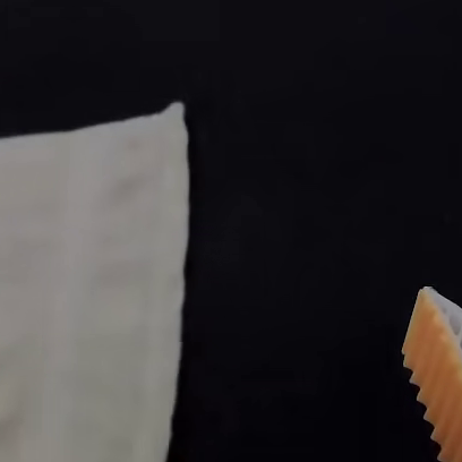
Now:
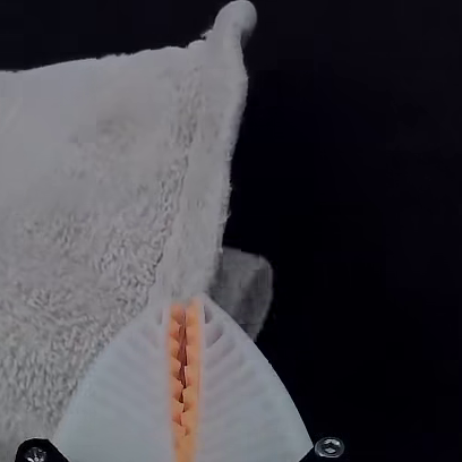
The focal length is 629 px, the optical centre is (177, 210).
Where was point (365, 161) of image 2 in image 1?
[221, 303]
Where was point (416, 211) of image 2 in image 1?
[250, 319]
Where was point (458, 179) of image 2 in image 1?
[270, 298]
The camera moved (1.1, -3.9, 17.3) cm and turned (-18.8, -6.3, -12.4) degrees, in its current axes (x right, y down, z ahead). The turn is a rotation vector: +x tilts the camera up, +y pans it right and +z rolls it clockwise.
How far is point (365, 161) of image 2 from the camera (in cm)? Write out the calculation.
Match in image 1: (221, 303)
Lens distortion: too large to triangulate
Depth ≈ 16.5 cm
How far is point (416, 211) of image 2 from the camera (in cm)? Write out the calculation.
Match in image 1: (250, 319)
Lens distortion: too large to triangulate
Depth ≈ 15.5 cm
